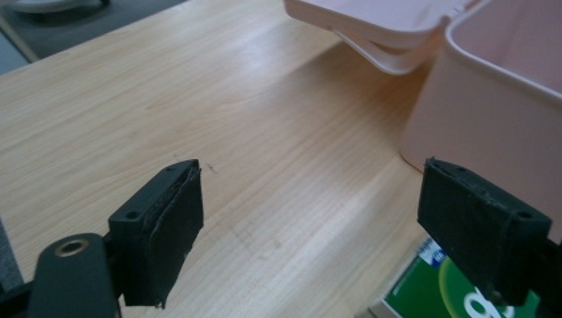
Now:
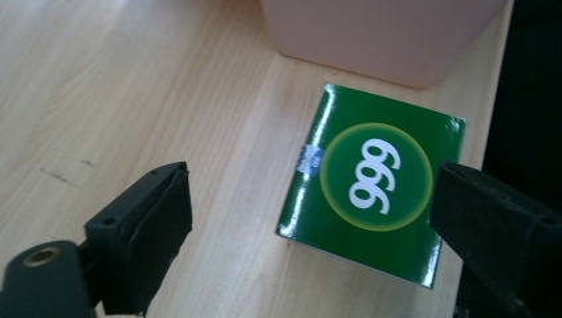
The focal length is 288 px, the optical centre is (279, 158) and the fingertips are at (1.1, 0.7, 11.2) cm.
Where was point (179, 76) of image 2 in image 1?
[311, 137]
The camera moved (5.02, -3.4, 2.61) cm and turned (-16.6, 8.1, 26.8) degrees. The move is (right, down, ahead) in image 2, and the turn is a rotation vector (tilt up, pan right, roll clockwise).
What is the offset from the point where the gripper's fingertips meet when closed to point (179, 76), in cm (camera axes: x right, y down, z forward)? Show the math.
Match in image 1: (311, 137)
Lens distortion: small
Without the rotation = (311, 137) rotated by (16.6, -8.1, -26.8) degrees = (238, 48)
Parallax in x = 238 - 179 = 59 px
Pixels from centre = 238 - 279 = -41 px
Depth = (focal length * move right - pixels from centre * move ahead) / parallax = (288 * 5.02 - (-41) * 2.61) / 59 = (1445.76 - (-107.01)) / 59 = 1552.77 / 59 = 26.3 cm
Right of the camera = (x - centre x) * depth / focal length = (179 - 279) * 26.3 / 288 = -9.1 cm
Down from the camera = (y - centre y) * depth / focal length = (76 - 158) * 26.3 / 288 = -7.5 cm
From the fingertips = (right, down, depth) - fingertips = (-9.1, -7.5, 26.3) - (1.1, 0.7, 11.2) = (-10.2, -8.2, 15.1) cm
If I closed now, would that point be between the fingertips? no
